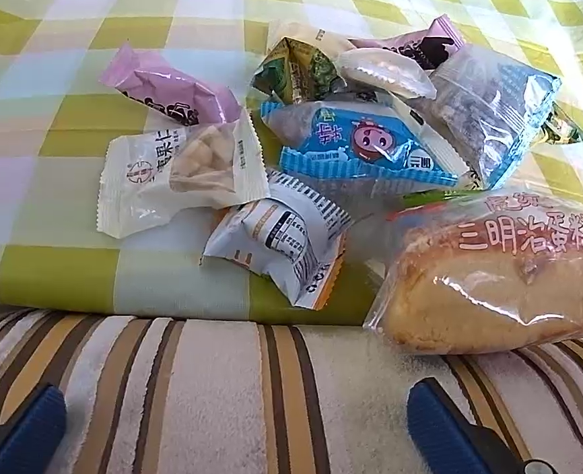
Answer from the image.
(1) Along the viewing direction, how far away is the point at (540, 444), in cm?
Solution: 10.7 centimeters.
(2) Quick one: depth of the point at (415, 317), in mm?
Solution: 122 millimeters.
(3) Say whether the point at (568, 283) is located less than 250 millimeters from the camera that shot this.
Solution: Yes.
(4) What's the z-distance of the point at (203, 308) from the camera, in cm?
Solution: 16.6 centimeters.
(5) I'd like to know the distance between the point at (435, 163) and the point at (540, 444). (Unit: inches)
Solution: 5.0 inches.
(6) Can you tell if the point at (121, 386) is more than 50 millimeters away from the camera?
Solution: Yes.
